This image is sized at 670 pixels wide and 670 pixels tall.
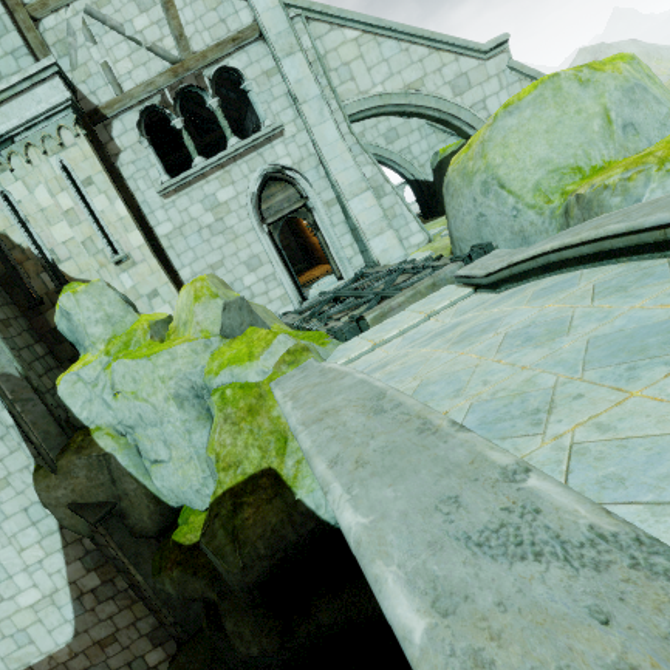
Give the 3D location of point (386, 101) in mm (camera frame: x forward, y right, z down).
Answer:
(13179, 1161, -5690)

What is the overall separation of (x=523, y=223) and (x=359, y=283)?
168 inches

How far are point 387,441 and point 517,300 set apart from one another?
3303 mm

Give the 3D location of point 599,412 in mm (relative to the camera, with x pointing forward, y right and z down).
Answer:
(2585, 1293, 401)

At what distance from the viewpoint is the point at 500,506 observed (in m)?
1.69

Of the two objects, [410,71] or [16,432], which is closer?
[16,432]

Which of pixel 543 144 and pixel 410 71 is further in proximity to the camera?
pixel 410 71

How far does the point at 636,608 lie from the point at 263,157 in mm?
12776

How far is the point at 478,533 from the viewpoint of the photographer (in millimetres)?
1614

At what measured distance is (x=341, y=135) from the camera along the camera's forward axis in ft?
42.2

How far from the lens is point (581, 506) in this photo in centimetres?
155

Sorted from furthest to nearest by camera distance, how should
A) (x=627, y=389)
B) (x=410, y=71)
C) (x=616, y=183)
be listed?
(x=410, y=71) → (x=616, y=183) → (x=627, y=389)

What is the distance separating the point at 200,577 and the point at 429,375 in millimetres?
4754

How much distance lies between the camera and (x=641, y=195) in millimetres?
6547

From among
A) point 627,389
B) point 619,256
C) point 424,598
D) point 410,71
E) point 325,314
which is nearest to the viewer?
point 424,598

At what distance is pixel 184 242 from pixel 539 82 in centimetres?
811

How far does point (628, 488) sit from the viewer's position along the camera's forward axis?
6.59 ft

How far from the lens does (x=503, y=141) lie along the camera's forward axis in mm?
8365

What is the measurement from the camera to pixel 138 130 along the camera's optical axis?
11.8m

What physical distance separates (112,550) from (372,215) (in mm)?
9511

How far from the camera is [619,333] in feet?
10.9

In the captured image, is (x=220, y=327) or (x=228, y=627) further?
(x=220, y=327)

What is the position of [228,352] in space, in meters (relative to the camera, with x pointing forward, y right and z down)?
(7.44, -1.66, 0.29)
